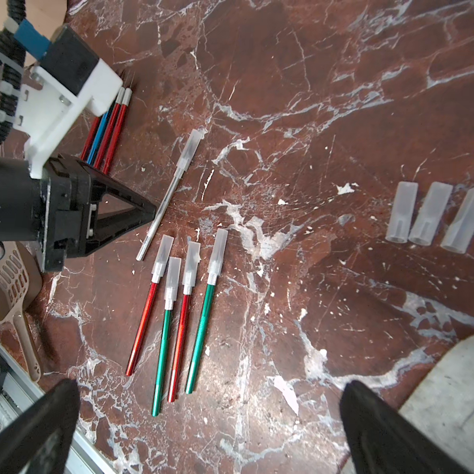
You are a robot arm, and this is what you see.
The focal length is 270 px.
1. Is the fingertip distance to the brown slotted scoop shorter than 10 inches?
nope
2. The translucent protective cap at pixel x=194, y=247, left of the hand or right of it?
left
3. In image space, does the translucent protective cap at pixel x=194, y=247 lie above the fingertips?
yep
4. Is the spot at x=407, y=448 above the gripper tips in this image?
nope
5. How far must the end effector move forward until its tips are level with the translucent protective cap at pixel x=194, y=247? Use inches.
6.6 inches
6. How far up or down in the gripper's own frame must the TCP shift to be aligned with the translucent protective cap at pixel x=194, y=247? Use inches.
down: 1.4 inches
